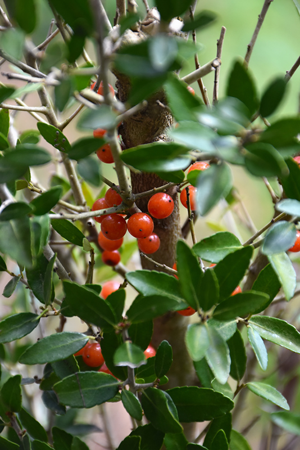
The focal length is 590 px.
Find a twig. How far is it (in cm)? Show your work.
Location: (218, 68)
Endpoints: (214, 104), (222, 26)
Span in the image = √((222 - 214)² + (104 - 26)²) = 78 px
Actual span ≈ 2.3 cm
Depth = focal length × actual span / span in the image = 590 × 2.3 / 78 = 17.4 cm
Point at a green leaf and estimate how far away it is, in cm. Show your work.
Location: (54, 348)
Endpoints: (19, 359), (87, 337)
Span in the image = √((87 - 19)² + (359 - 337)²) = 71 px
Actual span ≈ 1.8 cm
Depth = focal length × actual span / span in the image = 590 × 1.8 / 71 = 15.0 cm
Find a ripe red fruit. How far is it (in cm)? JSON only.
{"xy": [160, 205], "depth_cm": 16.2}
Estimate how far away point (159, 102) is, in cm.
15.6
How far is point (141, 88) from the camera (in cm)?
11.9
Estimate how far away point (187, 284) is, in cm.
13.8
